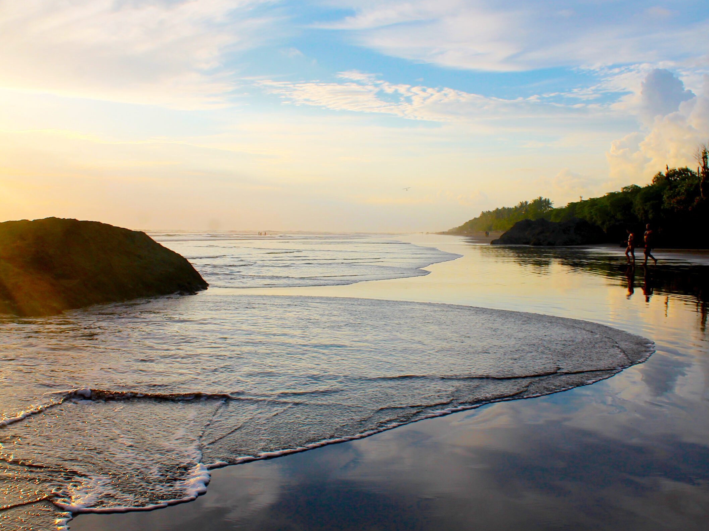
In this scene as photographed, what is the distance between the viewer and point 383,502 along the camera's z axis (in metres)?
2.81

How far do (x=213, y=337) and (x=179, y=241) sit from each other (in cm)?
5652

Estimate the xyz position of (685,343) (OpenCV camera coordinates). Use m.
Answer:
(4.45, 1.06, 6.96)

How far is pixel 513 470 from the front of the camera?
10.4ft

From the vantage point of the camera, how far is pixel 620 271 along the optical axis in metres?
20.9

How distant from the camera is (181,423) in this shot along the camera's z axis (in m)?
3.90

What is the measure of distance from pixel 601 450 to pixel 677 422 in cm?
98

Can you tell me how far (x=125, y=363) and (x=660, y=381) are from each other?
554 centimetres

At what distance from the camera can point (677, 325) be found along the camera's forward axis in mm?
8384

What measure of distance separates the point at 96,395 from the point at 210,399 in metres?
0.98

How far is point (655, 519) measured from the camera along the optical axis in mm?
2627

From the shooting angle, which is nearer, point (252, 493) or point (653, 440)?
point (252, 493)

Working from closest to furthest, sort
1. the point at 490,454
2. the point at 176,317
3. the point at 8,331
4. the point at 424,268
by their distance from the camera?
the point at 490,454, the point at 8,331, the point at 176,317, the point at 424,268

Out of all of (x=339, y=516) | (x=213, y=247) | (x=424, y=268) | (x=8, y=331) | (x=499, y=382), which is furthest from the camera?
(x=213, y=247)

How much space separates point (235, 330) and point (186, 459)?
4320mm

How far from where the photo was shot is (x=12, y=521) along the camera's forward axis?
2579mm

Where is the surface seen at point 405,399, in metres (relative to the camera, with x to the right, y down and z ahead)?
(0.45, 1.18, 4.56)

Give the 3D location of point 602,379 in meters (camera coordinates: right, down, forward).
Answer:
(2.51, 1.16, 5.23)

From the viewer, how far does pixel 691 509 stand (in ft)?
8.92

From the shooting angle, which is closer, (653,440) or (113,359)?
(653,440)

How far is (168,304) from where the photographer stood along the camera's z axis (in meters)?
10.4

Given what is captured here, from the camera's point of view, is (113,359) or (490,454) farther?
(113,359)

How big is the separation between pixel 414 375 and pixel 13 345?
16.0ft
